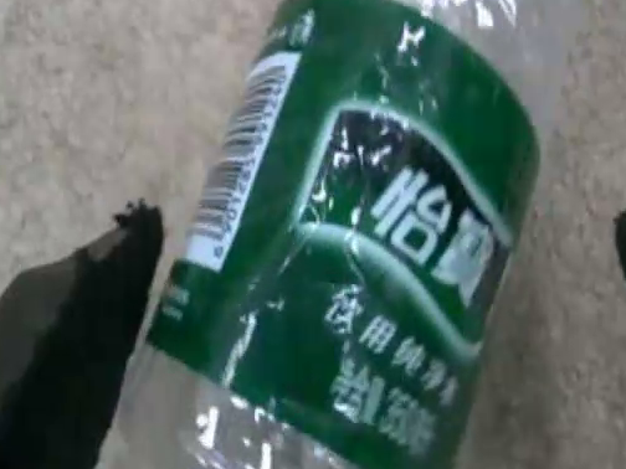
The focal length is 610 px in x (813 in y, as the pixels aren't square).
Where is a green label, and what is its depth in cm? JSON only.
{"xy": [333, 285], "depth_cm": 8.8}
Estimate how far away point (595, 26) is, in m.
0.159
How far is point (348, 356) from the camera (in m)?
0.088
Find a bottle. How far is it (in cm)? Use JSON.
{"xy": [283, 441], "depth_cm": 8.6}
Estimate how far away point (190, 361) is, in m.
0.090
